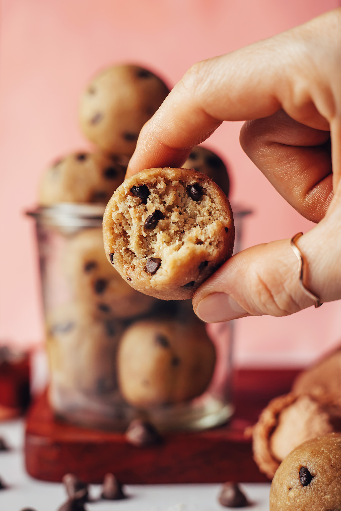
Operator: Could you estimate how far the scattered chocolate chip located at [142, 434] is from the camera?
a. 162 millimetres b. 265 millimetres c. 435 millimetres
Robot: b
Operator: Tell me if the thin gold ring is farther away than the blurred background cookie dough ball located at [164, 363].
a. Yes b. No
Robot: b
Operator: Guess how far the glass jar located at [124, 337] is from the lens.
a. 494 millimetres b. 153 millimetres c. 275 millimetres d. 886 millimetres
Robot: c
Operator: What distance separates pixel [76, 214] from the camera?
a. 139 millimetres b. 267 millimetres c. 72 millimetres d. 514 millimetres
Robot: b
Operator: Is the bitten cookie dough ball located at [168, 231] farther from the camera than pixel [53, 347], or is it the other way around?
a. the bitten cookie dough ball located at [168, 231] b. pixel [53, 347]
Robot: b
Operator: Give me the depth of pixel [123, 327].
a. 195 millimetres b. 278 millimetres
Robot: b
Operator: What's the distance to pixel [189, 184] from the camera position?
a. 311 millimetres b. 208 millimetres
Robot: b
